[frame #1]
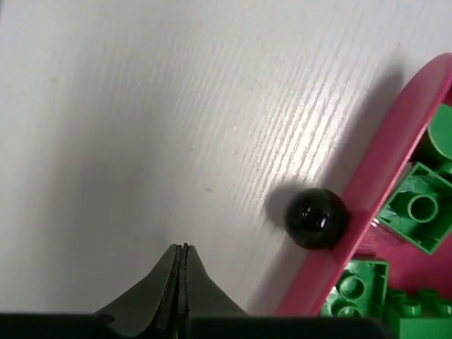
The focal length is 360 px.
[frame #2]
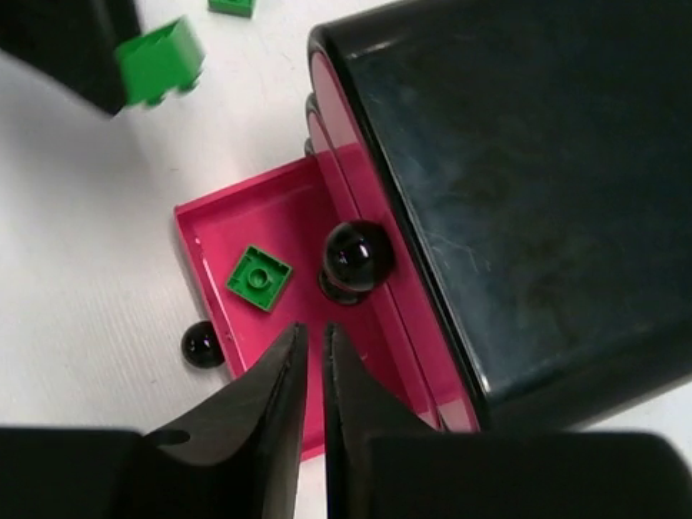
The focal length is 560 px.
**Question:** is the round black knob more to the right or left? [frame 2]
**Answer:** Left.

